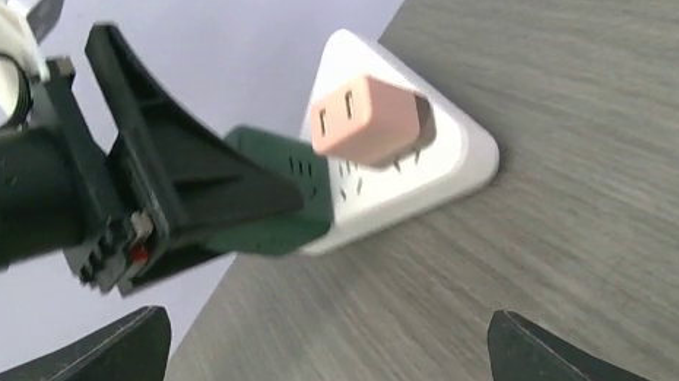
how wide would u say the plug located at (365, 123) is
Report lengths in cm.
About 5.1 centimeters.
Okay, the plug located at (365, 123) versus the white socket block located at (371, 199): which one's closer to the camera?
The plug.
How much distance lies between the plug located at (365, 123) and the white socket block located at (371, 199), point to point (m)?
About 0.061 meters.
